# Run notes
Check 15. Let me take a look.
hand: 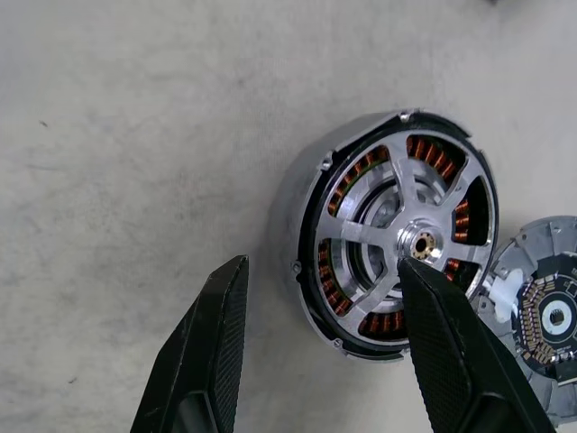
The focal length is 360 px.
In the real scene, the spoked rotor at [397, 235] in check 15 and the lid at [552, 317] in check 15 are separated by 3.7 inches, point to point.
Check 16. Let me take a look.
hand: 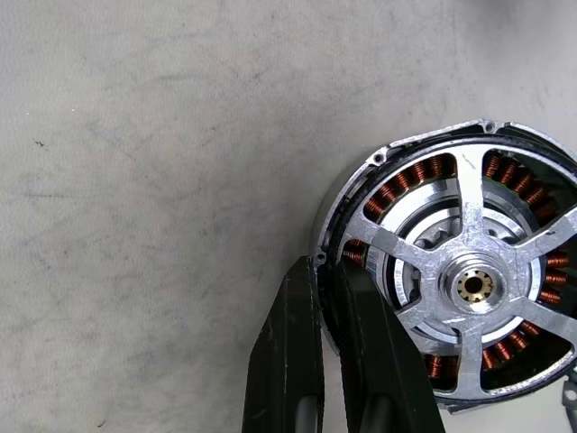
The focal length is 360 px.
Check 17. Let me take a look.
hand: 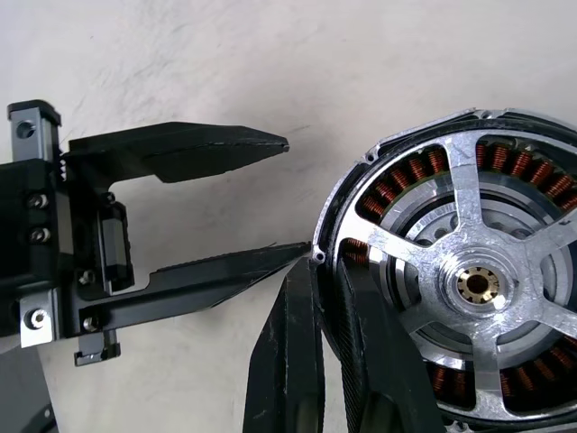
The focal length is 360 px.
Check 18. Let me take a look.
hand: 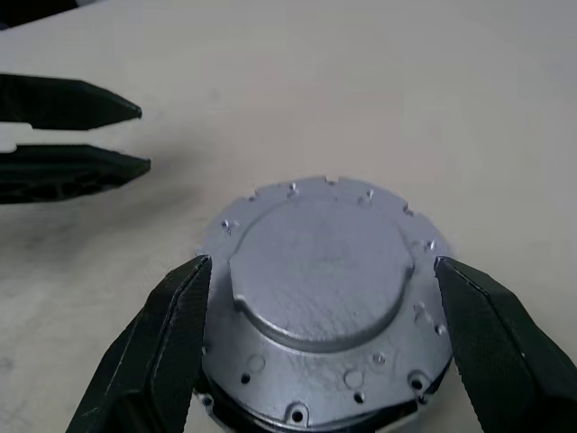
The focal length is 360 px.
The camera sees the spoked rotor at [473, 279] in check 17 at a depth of 3.2 inches.
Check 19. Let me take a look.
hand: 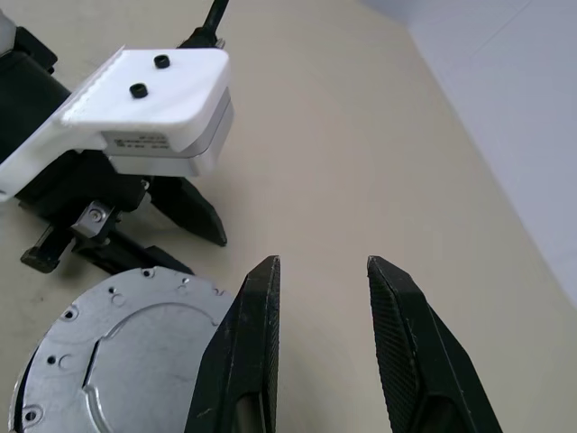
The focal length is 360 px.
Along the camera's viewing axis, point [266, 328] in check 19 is 2.8 inches out.
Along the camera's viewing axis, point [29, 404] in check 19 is 4.5 inches out.
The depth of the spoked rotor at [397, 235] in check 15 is 4.7 inches.
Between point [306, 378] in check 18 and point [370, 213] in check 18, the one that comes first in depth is point [306, 378] in check 18.
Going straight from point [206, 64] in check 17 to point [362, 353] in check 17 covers 7.4 inches.
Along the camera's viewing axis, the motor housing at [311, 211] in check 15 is 4.6 inches out.
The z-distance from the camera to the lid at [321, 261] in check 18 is 4.1 inches.
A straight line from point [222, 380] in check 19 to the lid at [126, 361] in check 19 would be 3.5 inches long.
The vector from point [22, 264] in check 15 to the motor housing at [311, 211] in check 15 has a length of 3.5 inches.
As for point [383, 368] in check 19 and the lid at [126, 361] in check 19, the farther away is the lid at [126, 361] in check 19.
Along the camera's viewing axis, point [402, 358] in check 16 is 2.6 inches out.
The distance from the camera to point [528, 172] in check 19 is 19.0 inches.
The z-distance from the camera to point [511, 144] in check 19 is 19.9 inches.
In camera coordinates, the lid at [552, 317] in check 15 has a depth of 6.0 inches.
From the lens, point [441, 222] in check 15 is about 4.9 inches away.
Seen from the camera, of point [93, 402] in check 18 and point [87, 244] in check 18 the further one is point [87, 244] in check 18.
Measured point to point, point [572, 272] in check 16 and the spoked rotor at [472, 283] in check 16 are 1.0 inches apart.
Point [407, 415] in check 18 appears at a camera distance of 3.5 inches.
